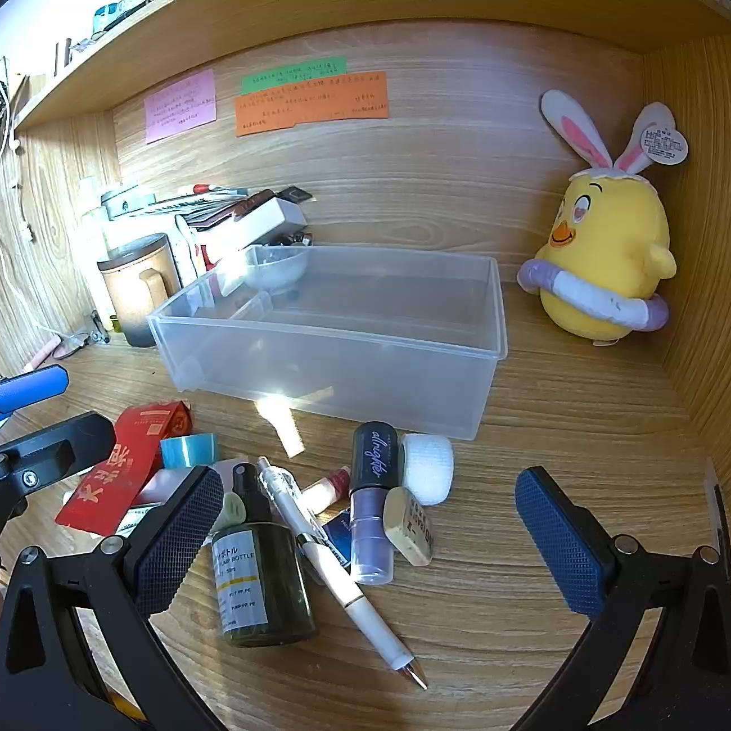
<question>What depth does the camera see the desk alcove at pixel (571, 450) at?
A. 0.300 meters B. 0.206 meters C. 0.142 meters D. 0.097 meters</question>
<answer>B.</answer>
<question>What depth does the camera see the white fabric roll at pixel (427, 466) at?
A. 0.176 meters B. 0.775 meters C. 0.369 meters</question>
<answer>A.</answer>
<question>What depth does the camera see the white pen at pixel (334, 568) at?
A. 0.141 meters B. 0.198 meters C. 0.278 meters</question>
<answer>A.</answer>
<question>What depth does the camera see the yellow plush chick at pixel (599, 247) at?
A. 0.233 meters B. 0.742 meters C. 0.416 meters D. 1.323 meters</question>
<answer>A.</answer>
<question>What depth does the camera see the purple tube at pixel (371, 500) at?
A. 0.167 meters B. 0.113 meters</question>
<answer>A.</answer>
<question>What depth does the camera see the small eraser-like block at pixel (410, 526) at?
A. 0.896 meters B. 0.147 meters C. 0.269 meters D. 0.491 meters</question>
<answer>B.</answer>
